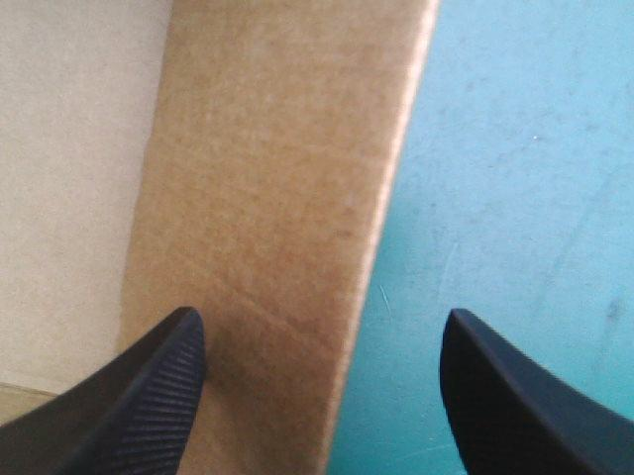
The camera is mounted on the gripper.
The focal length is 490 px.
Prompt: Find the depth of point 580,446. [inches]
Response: Approximately 2.6 inches

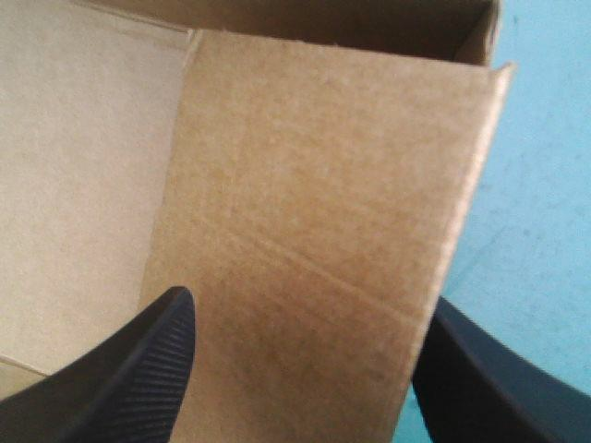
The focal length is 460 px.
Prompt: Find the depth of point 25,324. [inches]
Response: Approximately 9.1 inches

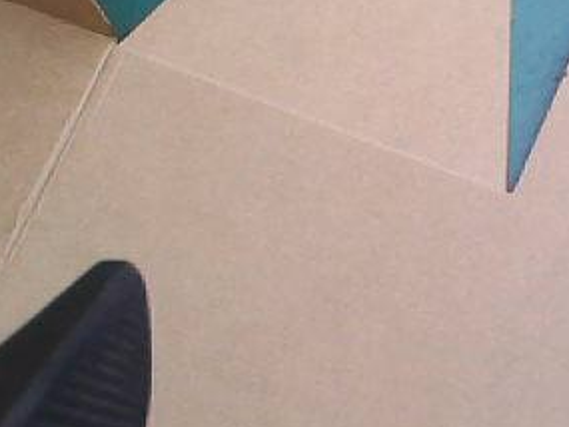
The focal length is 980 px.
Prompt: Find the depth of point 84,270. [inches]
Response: Approximately 16.7 inches

